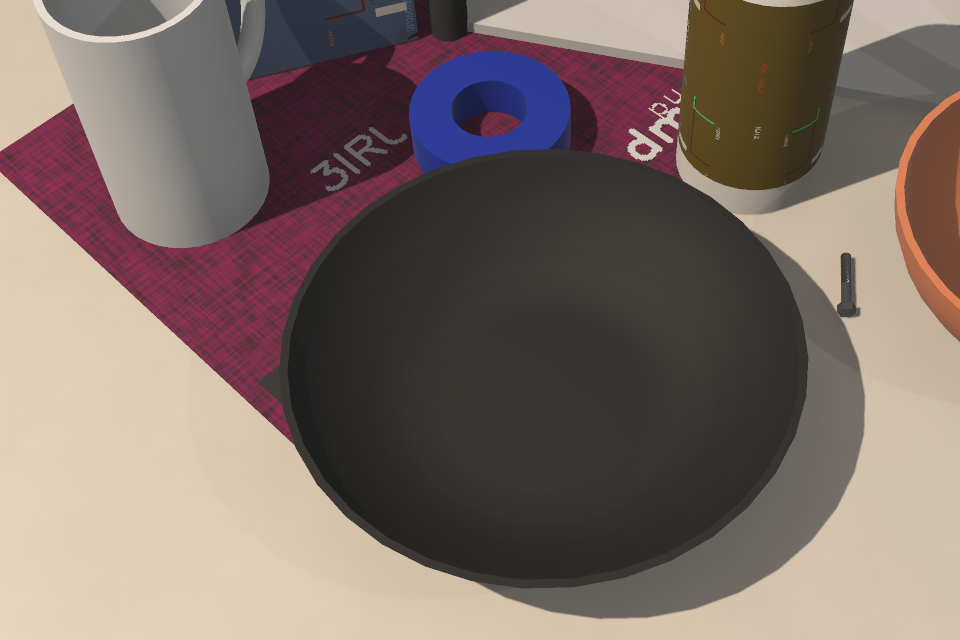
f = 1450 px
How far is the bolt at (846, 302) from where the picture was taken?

21.8 inches

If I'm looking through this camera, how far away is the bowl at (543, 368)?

21.4 inches

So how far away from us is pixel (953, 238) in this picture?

22.2 inches

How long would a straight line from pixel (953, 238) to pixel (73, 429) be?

13.6 inches

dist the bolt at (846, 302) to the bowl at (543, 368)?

4.7 inches

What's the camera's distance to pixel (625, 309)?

21.9 inches

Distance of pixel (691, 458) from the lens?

20.2 inches

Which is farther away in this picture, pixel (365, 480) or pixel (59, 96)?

Pixel (59, 96)

